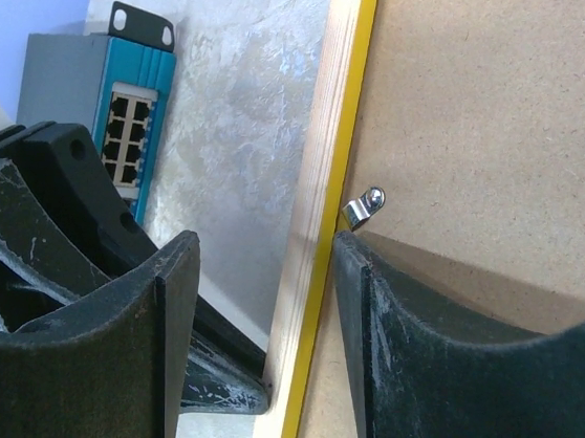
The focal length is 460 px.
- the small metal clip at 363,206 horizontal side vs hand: Right
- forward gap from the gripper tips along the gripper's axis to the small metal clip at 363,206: 7 mm
